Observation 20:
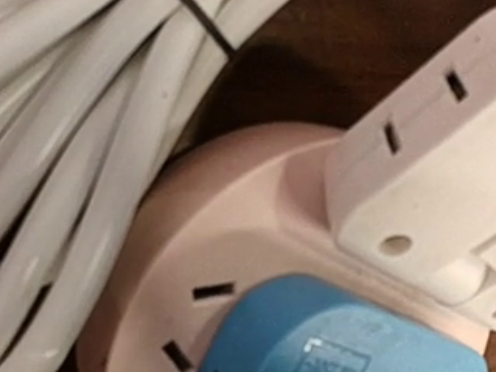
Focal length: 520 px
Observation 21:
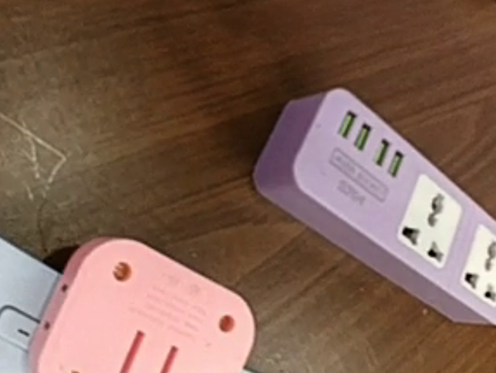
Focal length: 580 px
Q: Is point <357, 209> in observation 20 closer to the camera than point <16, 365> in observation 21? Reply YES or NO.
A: YES
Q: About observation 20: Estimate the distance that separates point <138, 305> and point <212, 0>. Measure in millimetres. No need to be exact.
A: 52 mm
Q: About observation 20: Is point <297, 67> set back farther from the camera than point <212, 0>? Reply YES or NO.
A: YES
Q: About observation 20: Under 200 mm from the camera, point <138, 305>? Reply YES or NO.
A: YES
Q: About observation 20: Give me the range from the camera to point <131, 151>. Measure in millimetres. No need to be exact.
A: 77 mm
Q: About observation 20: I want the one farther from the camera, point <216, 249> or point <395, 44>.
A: point <395, 44>
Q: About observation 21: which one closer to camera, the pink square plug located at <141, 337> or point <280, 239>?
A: the pink square plug located at <141, 337>
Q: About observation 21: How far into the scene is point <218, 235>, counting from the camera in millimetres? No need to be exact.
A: 239 mm
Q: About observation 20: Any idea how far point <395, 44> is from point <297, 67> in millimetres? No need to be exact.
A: 31 mm
